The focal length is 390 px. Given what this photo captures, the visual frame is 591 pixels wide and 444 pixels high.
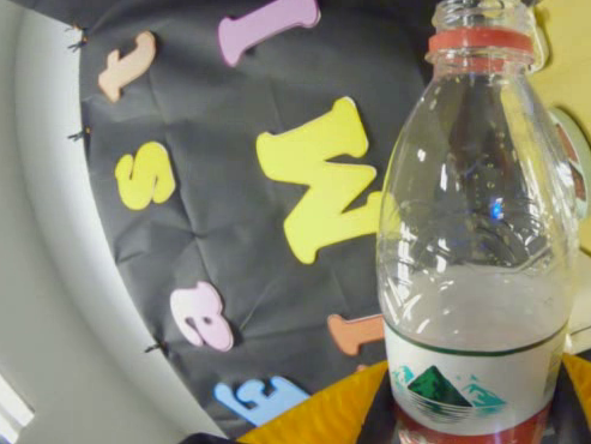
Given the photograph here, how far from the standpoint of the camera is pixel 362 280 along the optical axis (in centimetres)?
91.5

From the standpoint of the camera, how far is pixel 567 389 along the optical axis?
0.092 meters

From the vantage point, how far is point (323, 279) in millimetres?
965

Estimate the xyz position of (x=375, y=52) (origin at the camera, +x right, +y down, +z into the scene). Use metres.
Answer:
(0.150, -0.434, 0.798)

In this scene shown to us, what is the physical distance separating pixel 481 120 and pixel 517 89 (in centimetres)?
1.6

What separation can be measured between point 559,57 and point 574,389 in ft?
1.808

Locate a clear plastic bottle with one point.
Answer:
(476,261)

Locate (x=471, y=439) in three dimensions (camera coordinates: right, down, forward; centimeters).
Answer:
(4.5, 7.8, 9.5)

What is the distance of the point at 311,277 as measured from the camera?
98.0 centimetres

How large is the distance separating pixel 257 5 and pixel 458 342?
1.086m

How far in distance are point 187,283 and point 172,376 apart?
2.099ft

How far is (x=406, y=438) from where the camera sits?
116mm

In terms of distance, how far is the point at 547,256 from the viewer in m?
0.082

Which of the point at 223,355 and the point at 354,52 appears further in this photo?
the point at 223,355

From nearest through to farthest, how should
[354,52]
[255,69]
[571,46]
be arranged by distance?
[571,46], [354,52], [255,69]

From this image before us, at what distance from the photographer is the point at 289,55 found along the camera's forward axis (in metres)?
0.893

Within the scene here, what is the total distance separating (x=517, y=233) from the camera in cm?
8.2

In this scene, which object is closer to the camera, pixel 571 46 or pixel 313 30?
pixel 571 46
